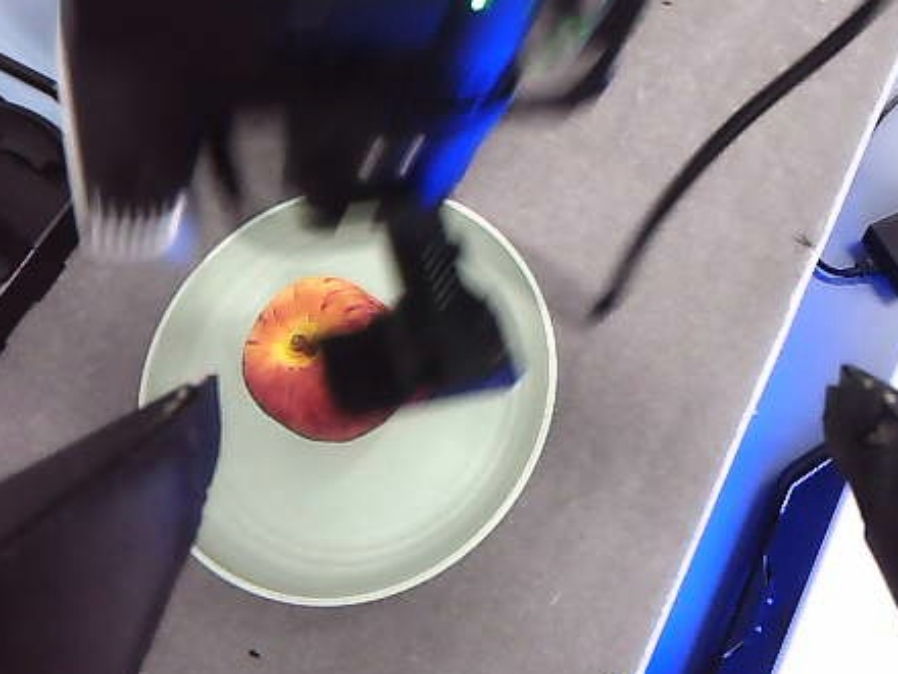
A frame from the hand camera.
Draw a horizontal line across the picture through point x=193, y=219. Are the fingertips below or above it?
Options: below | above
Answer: below
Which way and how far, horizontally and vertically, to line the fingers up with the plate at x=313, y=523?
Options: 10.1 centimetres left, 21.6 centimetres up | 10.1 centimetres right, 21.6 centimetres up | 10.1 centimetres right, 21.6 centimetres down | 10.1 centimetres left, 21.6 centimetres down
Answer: 10.1 centimetres left, 21.6 centimetres down
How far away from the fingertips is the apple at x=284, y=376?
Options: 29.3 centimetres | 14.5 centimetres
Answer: 29.3 centimetres
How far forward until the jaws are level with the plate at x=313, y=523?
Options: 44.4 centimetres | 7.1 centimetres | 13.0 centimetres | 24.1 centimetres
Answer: 24.1 centimetres
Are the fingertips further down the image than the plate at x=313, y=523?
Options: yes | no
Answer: no
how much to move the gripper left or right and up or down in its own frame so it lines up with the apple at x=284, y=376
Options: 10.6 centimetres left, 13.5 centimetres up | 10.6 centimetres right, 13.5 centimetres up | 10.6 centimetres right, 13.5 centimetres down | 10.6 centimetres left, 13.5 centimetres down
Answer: 10.6 centimetres left, 13.5 centimetres down
